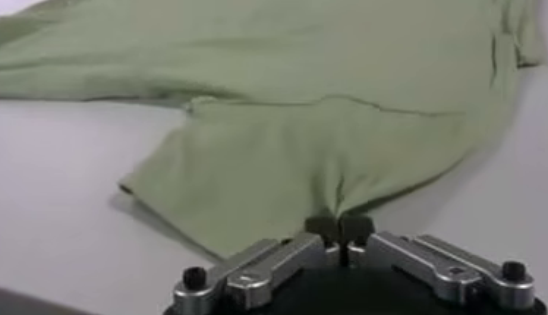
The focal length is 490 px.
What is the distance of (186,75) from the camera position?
0.399 metres

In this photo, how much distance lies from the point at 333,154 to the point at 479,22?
0.803ft

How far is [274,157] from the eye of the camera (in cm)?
29.9

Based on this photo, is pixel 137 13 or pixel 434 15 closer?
pixel 434 15

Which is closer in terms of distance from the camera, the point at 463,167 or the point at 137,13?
the point at 463,167

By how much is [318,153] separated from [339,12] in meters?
0.260

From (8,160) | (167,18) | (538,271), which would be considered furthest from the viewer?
(167,18)

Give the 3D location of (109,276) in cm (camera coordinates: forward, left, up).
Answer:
(25.0, 7.9, -5.7)

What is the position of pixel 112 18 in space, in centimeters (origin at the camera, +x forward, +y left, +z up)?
(56.8, 18.4, 16.0)

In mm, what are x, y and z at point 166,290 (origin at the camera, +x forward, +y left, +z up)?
(237, 49, -61)

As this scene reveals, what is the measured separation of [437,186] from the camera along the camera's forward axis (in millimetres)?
269

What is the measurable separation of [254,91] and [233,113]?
3.4 centimetres

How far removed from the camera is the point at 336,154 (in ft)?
0.957

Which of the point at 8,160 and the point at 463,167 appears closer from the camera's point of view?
the point at 463,167

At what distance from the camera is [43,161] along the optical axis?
342 mm

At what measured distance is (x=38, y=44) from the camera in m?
0.516

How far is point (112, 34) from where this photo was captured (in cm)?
52.1

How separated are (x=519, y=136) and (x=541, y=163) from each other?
0.029 meters

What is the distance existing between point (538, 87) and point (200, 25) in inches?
13.21

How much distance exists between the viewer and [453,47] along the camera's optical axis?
397 mm

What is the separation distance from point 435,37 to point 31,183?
335 mm

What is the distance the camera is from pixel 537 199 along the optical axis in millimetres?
249

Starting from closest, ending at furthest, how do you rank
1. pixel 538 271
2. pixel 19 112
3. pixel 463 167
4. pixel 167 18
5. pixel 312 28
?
pixel 538 271 < pixel 463 167 < pixel 19 112 < pixel 312 28 < pixel 167 18
